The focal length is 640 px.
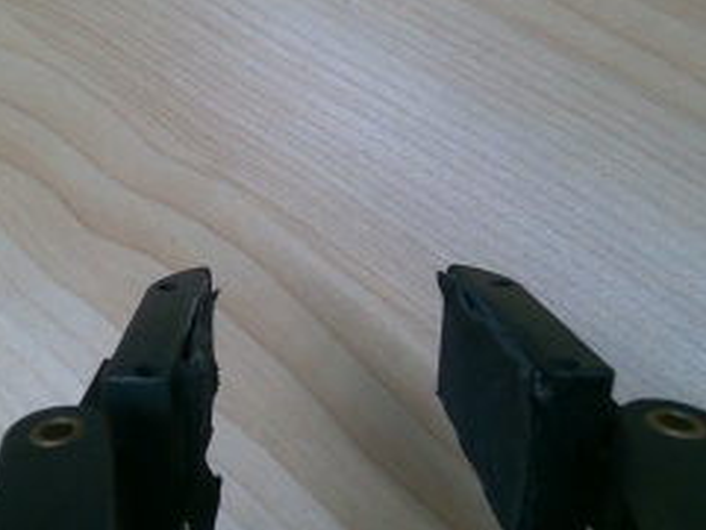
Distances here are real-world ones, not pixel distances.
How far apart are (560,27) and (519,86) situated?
19 mm

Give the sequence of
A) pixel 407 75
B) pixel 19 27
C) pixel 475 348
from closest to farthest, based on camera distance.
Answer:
pixel 475 348 → pixel 407 75 → pixel 19 27

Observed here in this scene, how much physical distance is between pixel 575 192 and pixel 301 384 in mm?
74

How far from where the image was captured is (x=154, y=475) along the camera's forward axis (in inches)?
2.77

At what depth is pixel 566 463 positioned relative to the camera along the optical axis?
2.87 inches

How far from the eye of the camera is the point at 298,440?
136 mm

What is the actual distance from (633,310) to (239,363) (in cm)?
8.4

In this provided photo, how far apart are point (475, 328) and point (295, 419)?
63 millimetres

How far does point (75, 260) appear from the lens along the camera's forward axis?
15.6 cm

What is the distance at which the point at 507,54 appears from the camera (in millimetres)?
163

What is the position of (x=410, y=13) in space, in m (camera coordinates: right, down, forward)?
(0.014, -0.066, 0.170)

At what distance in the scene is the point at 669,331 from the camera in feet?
0.450

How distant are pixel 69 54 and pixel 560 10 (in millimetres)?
135

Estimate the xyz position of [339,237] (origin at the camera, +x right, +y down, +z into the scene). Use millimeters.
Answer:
(-4, -7, 151)

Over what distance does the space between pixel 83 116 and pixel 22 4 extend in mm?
52

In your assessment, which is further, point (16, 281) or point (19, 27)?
point (19, 27)

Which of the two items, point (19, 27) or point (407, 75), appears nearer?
point (407, 75)

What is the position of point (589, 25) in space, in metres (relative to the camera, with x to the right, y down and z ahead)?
(0.057, -0.058, 0.163)

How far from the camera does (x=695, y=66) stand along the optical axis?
0.156m

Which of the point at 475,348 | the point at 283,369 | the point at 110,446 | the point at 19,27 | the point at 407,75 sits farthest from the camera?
the point at 19,27

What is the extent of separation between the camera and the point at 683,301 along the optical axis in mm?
139

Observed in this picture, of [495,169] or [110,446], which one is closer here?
[110,446]

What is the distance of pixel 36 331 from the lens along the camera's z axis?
15.1cm
